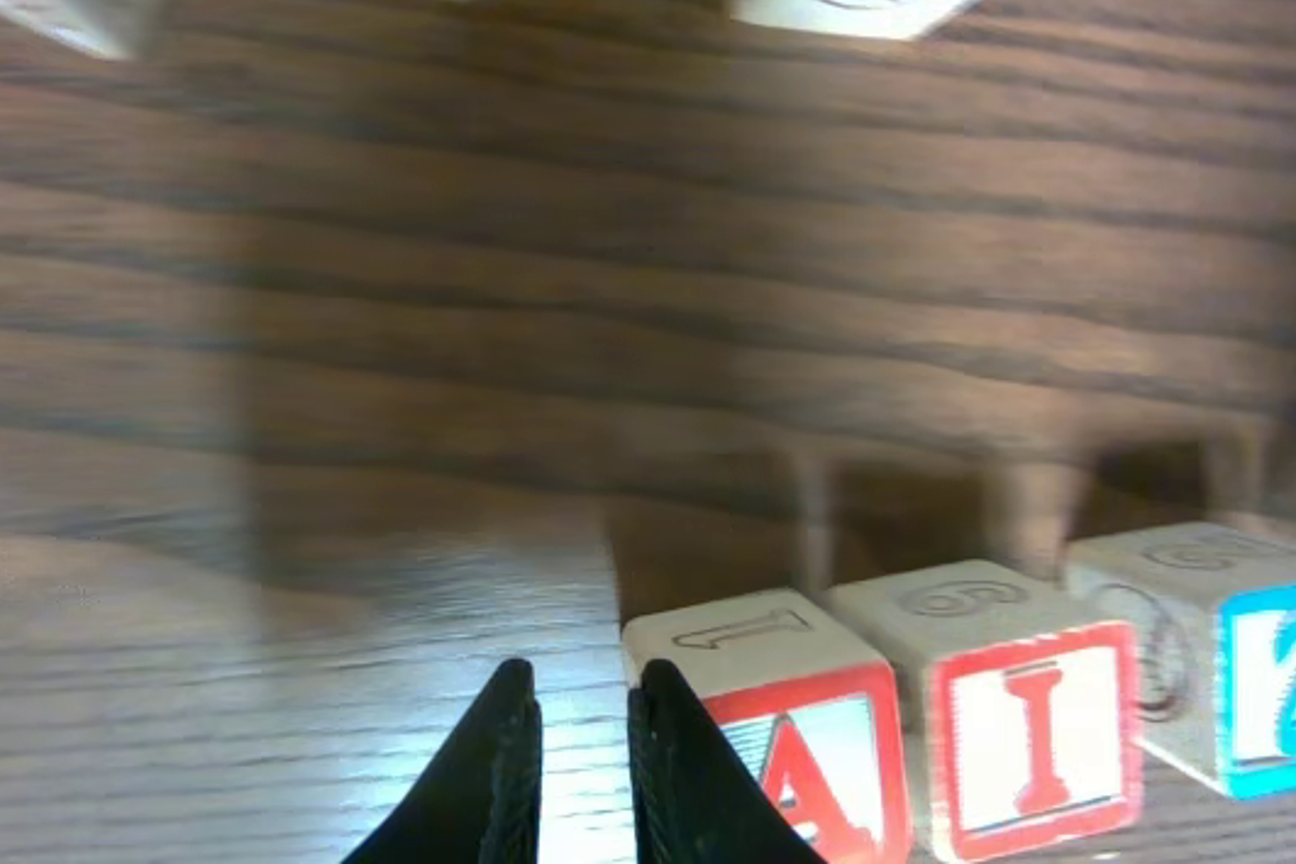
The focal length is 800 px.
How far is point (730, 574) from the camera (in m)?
0.13
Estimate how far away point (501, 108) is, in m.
0.11
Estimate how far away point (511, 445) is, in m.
0.12
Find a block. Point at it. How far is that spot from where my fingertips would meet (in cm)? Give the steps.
Where the fingertips would meet: pixel (571, 706), depth ≈ 9.5 cm
Block: pixel (787, 679), depth ≈ 9.7 cm
Forward = object depth - fingertip depth = 9.7 - 9.5 = 0.2 cm
Right of the fingertips ≈ 2.6 cm
Down from the fingertips ≈ -0.2 cm
Distance = sqrt(forward^2 + right^2 + down^2) = sqrt(0.2^2 + 2.6^2 + (-0.2)^2) = 2.6 cm
